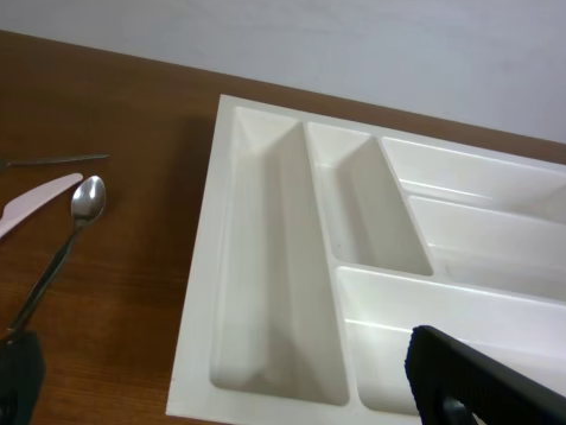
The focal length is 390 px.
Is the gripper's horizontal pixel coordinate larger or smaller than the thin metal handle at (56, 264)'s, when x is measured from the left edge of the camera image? Larger
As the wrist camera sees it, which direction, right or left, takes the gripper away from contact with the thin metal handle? Right
